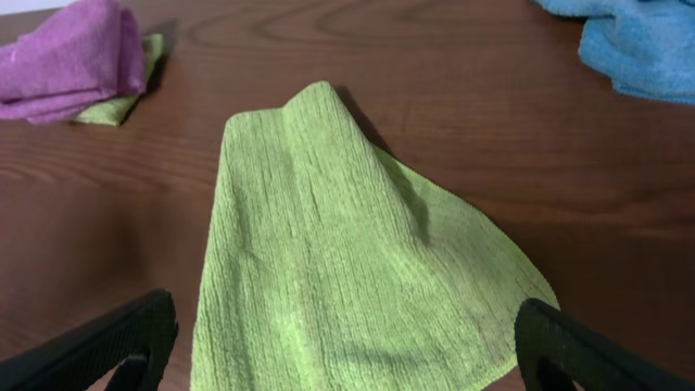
- the blue cloth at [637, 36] range from camera: 0.27 meters
- Tool tip up/down in camera frame to the blue cloth: Up
- the blue cloth lateral offset from jaws: Right: 0.23 meters
